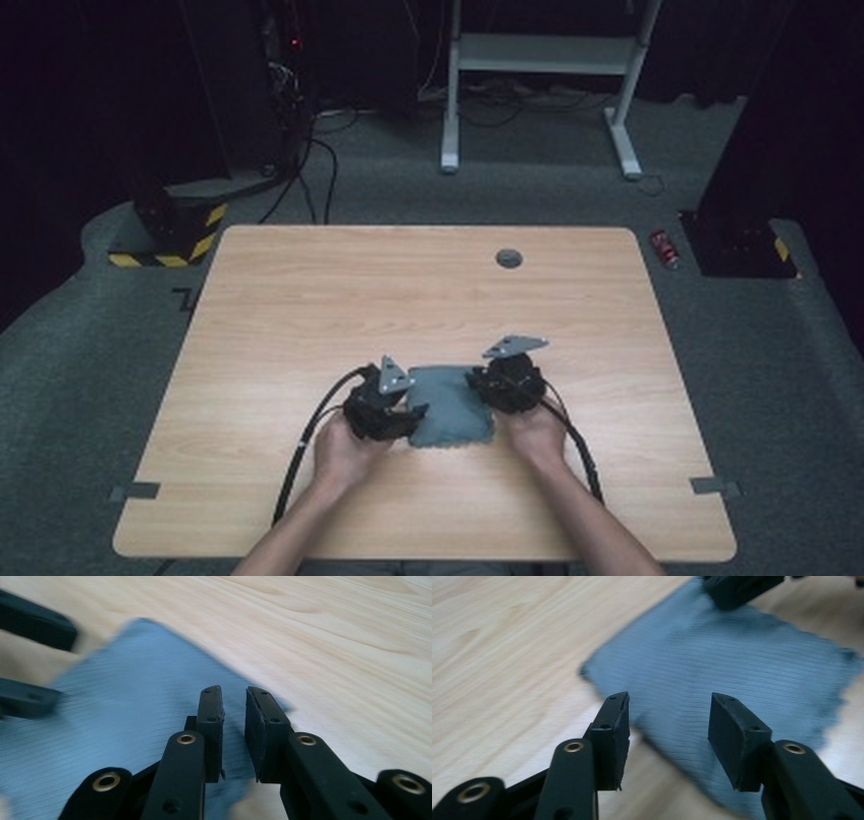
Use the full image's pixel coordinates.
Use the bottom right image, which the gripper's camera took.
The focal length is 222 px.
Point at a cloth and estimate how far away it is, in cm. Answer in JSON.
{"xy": [738, 671], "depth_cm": 13.7}
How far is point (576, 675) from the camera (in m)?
0.141
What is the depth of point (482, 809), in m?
0.049
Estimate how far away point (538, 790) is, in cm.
6.4
